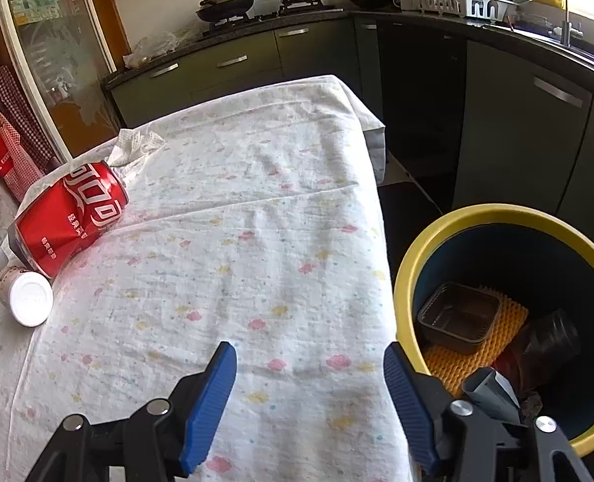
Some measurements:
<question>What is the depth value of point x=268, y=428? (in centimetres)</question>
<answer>11.4 cm</answer>
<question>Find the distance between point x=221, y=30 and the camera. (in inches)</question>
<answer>49.8 in</answer>
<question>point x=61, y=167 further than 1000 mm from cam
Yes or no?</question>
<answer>No</answer>
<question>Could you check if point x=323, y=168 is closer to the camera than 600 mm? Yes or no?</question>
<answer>Yes</answer>
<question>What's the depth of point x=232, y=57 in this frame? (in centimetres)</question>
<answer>126.4 cm</answer>
